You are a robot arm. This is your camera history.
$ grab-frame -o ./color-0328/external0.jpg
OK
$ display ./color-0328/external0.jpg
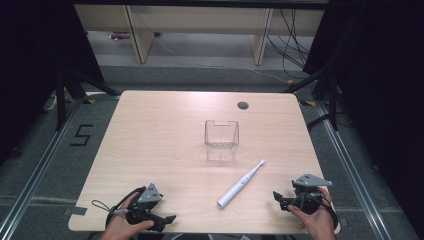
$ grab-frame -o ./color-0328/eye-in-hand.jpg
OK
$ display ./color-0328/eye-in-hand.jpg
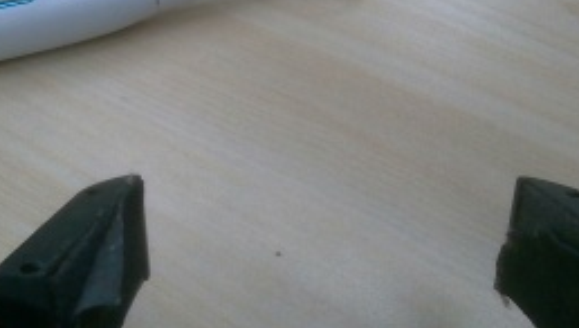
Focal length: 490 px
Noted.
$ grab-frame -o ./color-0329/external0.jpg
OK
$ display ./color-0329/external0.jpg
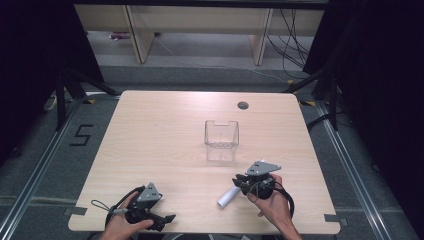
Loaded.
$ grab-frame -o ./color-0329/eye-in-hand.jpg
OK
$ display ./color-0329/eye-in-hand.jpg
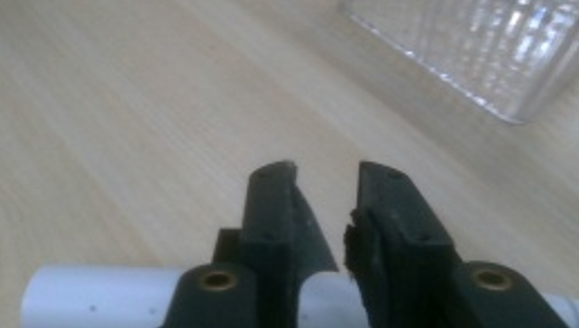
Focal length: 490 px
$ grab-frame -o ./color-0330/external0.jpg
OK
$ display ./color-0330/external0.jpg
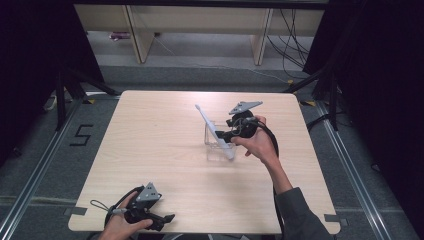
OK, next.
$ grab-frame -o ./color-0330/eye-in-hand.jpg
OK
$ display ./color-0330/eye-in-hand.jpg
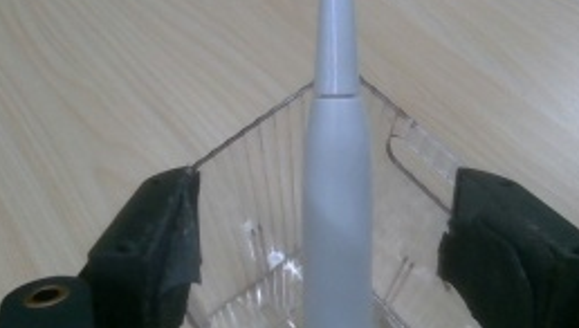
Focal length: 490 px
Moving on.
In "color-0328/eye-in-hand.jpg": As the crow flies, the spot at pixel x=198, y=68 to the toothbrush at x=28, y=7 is 5.8 centimeters.
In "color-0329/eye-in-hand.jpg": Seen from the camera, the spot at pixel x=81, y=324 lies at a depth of 11.0 centimeters.
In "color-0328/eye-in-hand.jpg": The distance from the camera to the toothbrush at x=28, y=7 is 15.7 centimeters.
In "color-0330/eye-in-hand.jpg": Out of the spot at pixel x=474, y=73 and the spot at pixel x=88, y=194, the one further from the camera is the spot at pixel x=474, y=73.
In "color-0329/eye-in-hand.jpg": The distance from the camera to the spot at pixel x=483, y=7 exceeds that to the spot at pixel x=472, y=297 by 9.1 centimeters.
